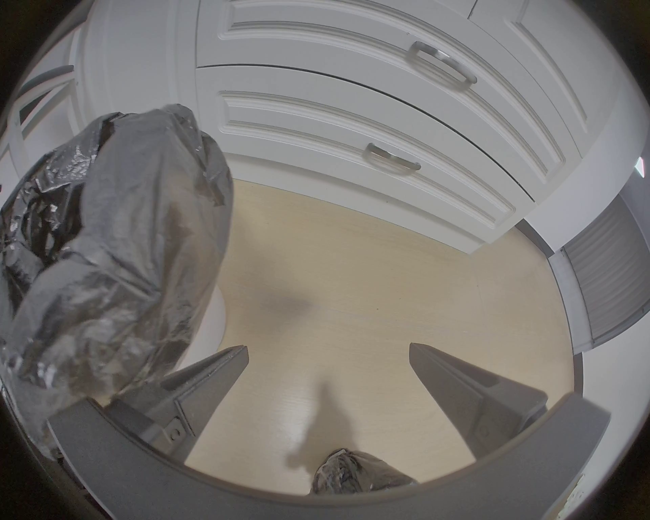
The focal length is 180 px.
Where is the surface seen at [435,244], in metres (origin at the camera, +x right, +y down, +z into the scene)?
(0.313, -0.044, 0.444)

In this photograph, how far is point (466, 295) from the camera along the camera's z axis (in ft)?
1.257

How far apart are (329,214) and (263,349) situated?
30.9 centimetres

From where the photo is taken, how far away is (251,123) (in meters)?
0.262

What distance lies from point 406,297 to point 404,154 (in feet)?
0.910

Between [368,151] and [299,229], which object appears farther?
[299,229]

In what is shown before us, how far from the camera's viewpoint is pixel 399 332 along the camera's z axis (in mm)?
298

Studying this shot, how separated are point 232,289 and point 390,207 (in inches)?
14.83

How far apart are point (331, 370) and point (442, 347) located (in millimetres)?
241

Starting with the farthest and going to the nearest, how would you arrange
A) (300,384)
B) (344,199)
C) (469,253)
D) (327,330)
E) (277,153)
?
(469,253) → (344,199) → (277,153) → (327,330) → (300,384)

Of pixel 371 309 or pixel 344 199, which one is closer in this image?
pixel 371 309

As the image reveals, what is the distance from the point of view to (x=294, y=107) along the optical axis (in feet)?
0.772

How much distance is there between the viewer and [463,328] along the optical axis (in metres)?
0.334

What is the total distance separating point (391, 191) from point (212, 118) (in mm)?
401

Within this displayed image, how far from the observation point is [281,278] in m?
0.300

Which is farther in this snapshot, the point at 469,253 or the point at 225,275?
the point at 469,253

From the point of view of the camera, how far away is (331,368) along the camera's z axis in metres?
0.246

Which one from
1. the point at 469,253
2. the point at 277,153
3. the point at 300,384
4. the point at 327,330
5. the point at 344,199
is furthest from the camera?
the point at 469,253

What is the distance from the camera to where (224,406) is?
18.2 centimetres

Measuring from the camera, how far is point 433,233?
432mm

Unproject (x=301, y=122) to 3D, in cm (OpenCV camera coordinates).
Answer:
(-4.0, -24.0, 25.6)

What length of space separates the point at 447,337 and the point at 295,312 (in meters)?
0.325

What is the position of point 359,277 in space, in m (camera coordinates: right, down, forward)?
(0.067, 0.032, 0.337)
